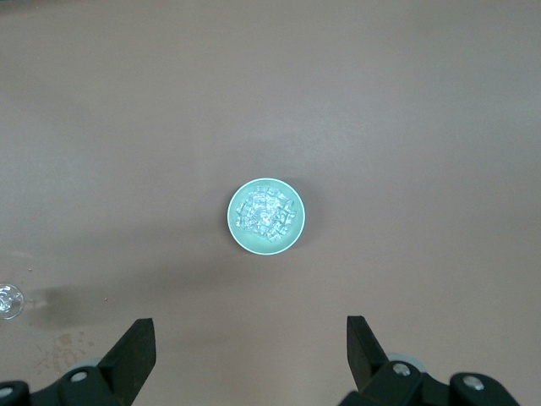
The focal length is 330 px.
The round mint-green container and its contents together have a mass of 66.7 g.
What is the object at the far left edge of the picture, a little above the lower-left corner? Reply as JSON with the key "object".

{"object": "a clear, shiny, rounded item, partly cut off by the edge"}

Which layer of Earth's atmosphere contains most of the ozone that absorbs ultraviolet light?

The stratosphere

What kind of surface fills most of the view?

It is a plain, smooth, greyish-beige surface with a slight sheen.

Is the gripper more to the left than the point seen at x=292, y=237 is? True or false?

true

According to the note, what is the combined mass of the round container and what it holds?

Their combined mass is 66.7 g.

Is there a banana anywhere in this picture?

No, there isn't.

0.23 metres forward along the gripper axis — would that still leave it short of the point seen at x=292, y=237? True or false?

true

